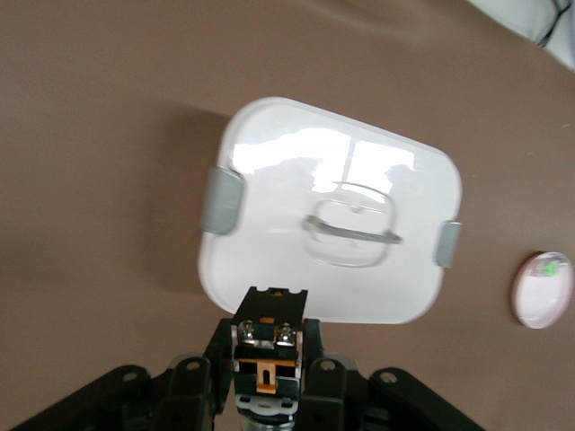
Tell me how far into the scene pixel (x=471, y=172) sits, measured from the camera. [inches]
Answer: The depth is 26.7in.
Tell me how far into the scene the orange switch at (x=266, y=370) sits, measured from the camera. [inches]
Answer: The depth is 5.3in.
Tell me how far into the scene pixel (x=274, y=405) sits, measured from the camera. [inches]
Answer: The depth is 5.3in.
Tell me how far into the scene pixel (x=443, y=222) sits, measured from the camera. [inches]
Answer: The depth is 18.1in.
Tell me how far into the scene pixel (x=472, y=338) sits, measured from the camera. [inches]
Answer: The depth is 29.4in.
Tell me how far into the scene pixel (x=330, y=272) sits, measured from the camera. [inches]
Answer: The depth is 16.0in.
